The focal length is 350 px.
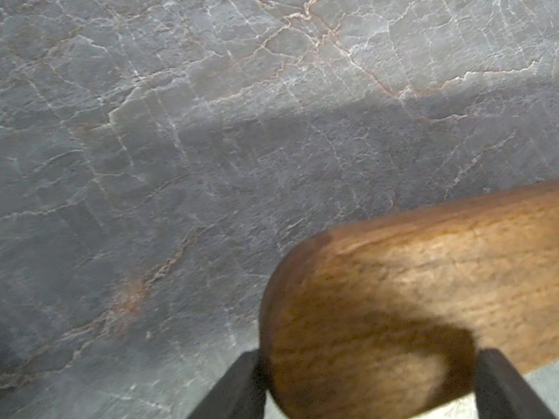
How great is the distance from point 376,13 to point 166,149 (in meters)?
0.131

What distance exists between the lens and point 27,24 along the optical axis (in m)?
0.183

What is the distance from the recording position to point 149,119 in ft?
0.589

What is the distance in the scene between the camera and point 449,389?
94 millimetres

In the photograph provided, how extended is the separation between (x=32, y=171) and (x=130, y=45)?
0.065 meters

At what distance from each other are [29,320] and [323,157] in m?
0.133

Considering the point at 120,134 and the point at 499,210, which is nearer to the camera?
the point at 499,210

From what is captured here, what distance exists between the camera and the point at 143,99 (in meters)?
0.180

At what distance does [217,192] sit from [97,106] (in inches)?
2.50

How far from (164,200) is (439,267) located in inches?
5.00

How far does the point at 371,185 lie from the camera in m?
0.177

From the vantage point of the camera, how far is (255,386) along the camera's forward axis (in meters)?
0.093

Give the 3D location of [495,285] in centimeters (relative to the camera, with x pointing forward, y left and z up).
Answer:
(9.1, -6.1, -2.0)

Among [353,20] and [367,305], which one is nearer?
[367,305]

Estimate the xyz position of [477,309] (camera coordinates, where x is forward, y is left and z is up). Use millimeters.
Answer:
(91, -55, -26)

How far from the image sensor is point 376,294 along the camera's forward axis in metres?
0.089

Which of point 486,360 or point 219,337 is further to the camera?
point 219,337

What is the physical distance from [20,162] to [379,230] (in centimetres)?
15.9

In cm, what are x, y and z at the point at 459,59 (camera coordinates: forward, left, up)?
(18.5, -10.6, 8.3)

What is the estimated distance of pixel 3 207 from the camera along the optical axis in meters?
0.175

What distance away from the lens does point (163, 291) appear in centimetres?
17.2
